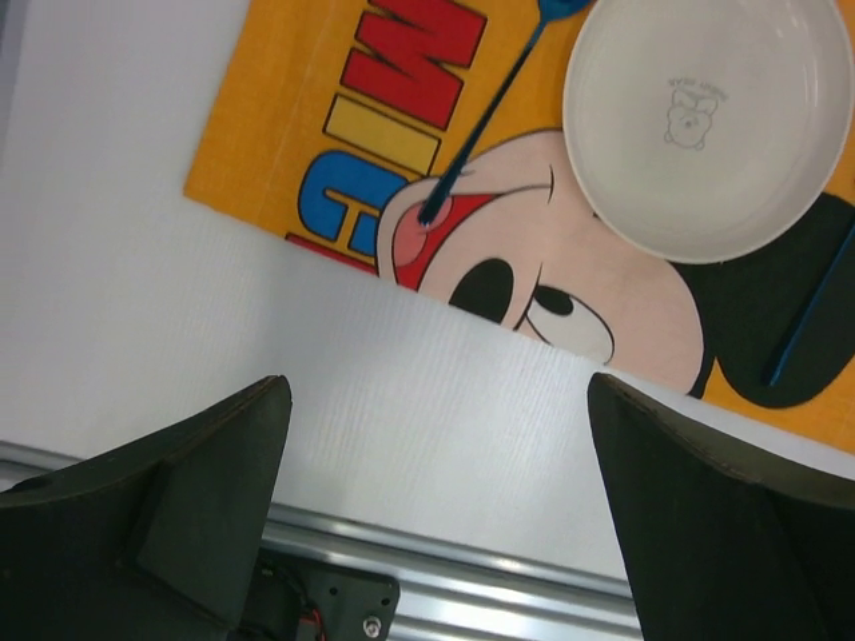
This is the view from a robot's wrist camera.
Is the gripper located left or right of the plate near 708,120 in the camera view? Left.
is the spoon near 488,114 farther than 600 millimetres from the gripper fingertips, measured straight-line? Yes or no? No.
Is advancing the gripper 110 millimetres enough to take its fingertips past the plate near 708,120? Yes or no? No.
